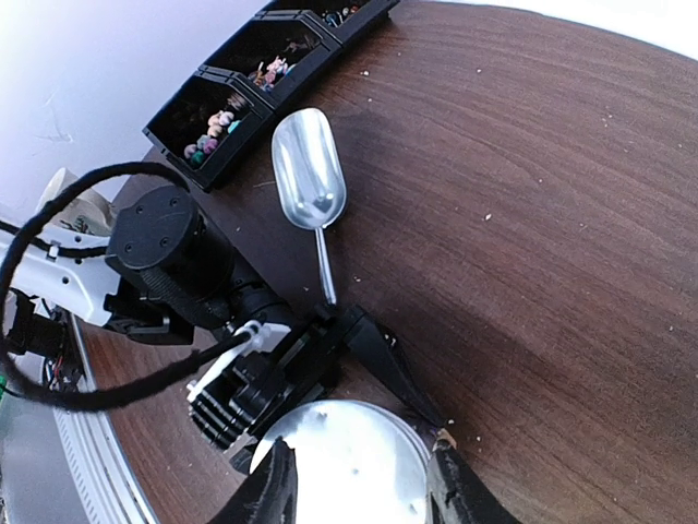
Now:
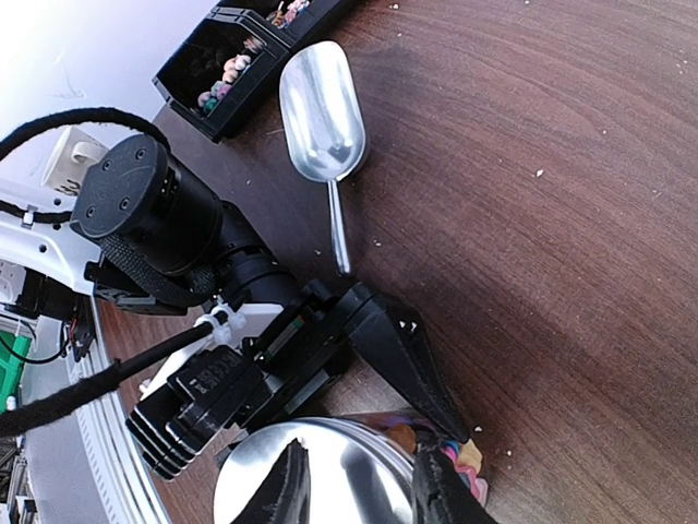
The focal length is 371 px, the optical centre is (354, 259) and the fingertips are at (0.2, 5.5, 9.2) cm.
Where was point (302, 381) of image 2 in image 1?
[308, 387]
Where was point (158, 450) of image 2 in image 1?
[220, 423]
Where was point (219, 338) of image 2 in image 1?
[255, 344]
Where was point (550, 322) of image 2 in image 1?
[501, 332]
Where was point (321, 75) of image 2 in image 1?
[306, 138]
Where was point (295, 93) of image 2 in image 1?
[284, 152]
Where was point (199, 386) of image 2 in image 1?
[249, 375]
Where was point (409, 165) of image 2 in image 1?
[381, 214]
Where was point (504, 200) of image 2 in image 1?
[460, 240]
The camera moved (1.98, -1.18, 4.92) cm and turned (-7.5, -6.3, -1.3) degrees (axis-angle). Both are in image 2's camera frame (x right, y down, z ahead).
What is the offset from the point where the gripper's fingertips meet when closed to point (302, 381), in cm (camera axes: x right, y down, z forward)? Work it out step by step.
Match in image 1: (308, 387)
Lens distortion: small
Without the rotation = (308, 387) rotated by (7.5, 6.3, 1.3) degrees = (348, 333)
Shift in y = 333 - 381 = -48 px
Pixels from centre = 333 - 259 = 74 px
Depth = (focal length * move down - pixels from centre * move ahead) / shift = (371 * (-1.18) - 74 * 4.92) / (-48) = (-437.78 - 364.08) / (-48) = -801.86 / (-48) = 16.7 cm
Right of the camera ~ -2.4 cm
Down from the camera ~ 5.7 cm
Offset = (right, down, depth) - fingertips = (-2.4, 5.7, 16.7) - (0.2, 5.5, 9.2) = (-2.6, 0.2, 7.5) cm
Would closing now pinch that exact spot? no
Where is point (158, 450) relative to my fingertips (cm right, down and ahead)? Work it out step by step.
Match in image 1: (220, 423)
Lens distortion: too large to triangulate
Estimated depth ~ 9.1 cm
Right of the camera ~ -5.9 cm
Down from the camera ~ 5.8 cm
Offset = (right, down, depth) - fingertips = (-5.9, 5.8, 9.1) - (0.2, 5.5, 9.2) = (-6.1, 0.3, -0.1) cm
Would closing now pinch that exact spot? no
